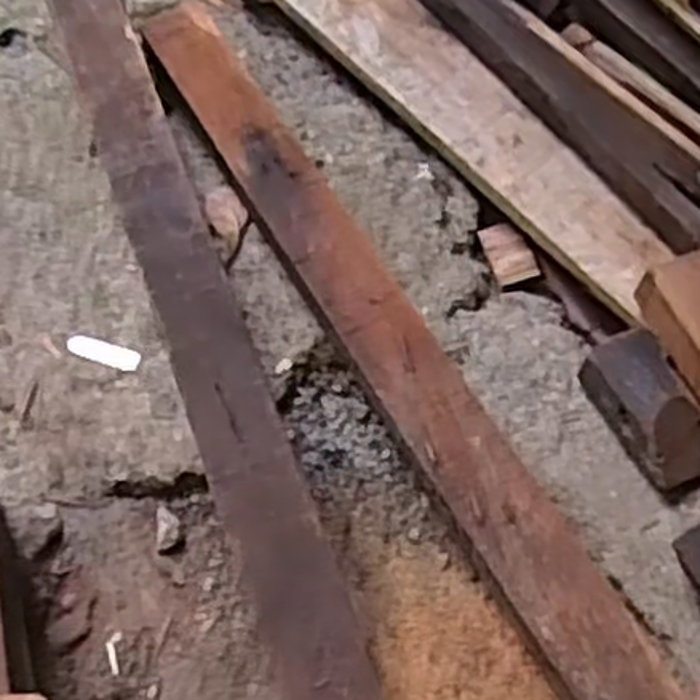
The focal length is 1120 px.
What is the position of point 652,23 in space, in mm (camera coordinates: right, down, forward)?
(258, -278, 951)

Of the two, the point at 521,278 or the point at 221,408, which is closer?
the point at 221,408

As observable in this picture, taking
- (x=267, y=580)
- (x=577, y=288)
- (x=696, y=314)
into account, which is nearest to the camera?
(x=267, y=580)

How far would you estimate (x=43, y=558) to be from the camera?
83.9cm

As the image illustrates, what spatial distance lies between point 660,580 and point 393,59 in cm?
49.2

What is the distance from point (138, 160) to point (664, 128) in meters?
0.41

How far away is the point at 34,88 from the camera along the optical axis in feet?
3.41

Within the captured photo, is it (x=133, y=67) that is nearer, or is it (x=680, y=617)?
(x=680, y=617)

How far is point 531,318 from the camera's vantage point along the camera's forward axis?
0.89 meters

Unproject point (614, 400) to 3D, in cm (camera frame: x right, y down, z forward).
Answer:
(19.5, 3.7, 81.5)

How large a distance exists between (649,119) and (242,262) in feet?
1.15

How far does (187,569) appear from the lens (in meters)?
0.84

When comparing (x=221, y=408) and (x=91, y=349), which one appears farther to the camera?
(x=91, y=349)

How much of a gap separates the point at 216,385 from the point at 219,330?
0.142 feet

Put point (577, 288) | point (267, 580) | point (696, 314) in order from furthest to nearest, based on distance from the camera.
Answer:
1. point (577, 288)
2. point (696, 314)
3. point (267, 580)

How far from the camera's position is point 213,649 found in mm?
811

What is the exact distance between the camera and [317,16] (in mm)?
991

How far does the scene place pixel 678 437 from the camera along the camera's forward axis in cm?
79.2

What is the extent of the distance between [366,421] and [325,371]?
53 mm

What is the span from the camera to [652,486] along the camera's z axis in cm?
80.6

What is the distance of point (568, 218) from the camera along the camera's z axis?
894mm

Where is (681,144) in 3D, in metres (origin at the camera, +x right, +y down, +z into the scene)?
(0.261, -0.162, 0.874)

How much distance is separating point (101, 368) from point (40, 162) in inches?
8.50
